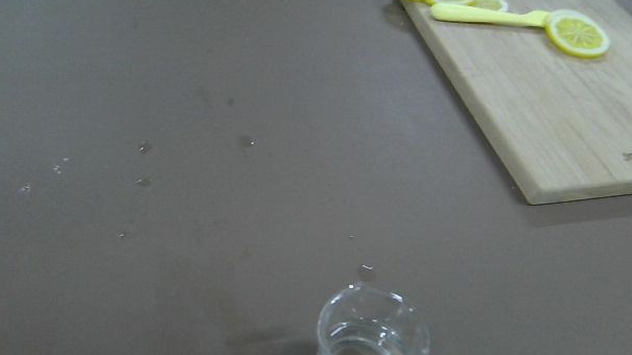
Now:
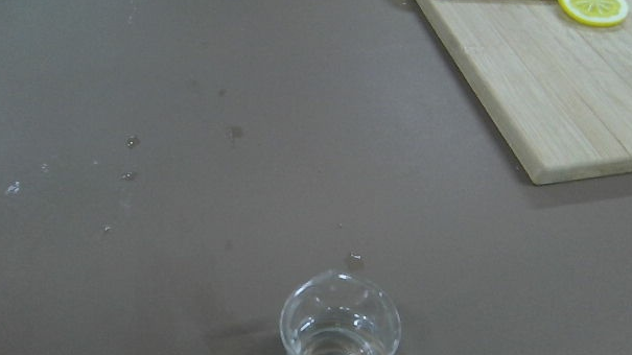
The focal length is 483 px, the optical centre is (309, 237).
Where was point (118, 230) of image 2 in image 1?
[135, 235]
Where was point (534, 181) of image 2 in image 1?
[529, 201]
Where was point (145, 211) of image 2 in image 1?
[161, 217]
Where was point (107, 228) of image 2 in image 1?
[123, 233]
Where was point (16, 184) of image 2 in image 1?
[27, 185]
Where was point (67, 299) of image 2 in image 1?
[87, 303]
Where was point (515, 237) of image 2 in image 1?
[514, 253]
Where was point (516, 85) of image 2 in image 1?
[511, 109]
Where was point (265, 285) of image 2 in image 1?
[283, 293]
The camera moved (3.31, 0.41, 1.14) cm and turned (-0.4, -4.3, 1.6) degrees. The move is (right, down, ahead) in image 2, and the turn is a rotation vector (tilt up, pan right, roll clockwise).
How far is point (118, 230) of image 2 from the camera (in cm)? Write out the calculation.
Match in image 1: (135, 235)
Lens distortion: small
With the camera's turn undone = (135, 235) rotated by (0.4, 4.3, -1.6) degrees = (175, 236)
Shift in x = 175 - 118 = 57 px
Pixels from centre = 175 - 309 = -134 px
Depth = (focal length * move right - pixels from centre * move ahead) / shift = (483 * 3.31 - (-134) * 1.14) / 57 = (1598.73 - (-152.76)) / 57 = 1751.49 / 57 = 30.7 cm
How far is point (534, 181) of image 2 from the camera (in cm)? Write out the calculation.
Match in image 1: (529, 201)
Lens distortion: small
With the camera's turn undone = (529, 201) rotated by (0.4, 4.3, -1.6) degrees = (573, 189)
Shift in x = 573 - 534 = 39 px
Pixels from centre = 573 - 309 = 264 px
Depth = (focal length * move right - pixels from centre * move ahead) / shift = (483 * 3.31 - 264 * 1.14) / 39 = (1598.73 - 300.96) / 39 = 1297.77 / 39 = 33.3 cm
